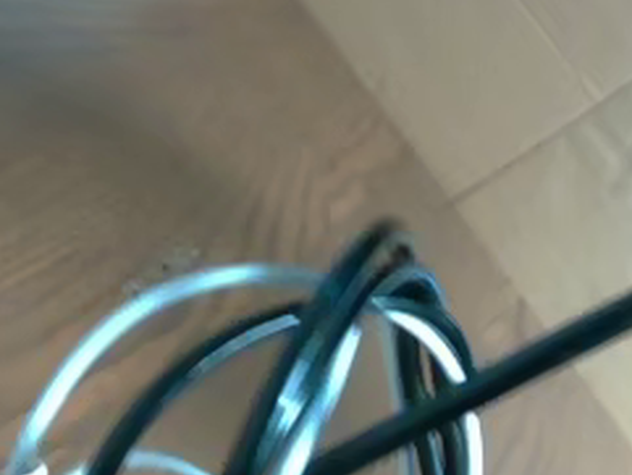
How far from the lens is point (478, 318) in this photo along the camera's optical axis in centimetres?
82.5

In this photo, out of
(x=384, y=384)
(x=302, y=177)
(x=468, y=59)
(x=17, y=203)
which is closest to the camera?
(x=17, y=203)

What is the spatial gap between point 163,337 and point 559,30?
1.881ft

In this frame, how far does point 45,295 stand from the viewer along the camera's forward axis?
40.3cm

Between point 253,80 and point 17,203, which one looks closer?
point 17,203

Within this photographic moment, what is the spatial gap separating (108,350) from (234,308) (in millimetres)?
121

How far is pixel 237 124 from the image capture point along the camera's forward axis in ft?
2.19

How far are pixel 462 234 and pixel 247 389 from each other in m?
0.47

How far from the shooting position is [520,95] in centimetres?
89.7

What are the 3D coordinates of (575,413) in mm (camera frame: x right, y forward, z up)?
(250, 883, -174)

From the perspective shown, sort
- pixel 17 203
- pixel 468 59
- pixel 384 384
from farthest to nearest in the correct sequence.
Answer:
pixel 468 59 > pixel 384 384 > pixel 17 203

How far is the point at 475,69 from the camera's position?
90.2 centimetres

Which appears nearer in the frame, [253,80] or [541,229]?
[253,80]

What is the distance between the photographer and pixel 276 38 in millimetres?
828

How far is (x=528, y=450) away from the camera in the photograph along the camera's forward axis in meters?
0.75

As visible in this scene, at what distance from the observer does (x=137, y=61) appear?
602 millimetres

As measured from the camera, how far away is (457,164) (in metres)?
0.93

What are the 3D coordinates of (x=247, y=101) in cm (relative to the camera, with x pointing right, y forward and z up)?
(-5.8, 70.8, 11.1)

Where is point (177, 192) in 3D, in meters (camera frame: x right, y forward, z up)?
(-0.091, 0.546, 0.029)

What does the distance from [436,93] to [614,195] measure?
20.0 centimetres

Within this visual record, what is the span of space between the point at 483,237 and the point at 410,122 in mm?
145

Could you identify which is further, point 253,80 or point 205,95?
point 253,80

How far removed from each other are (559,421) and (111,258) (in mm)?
533
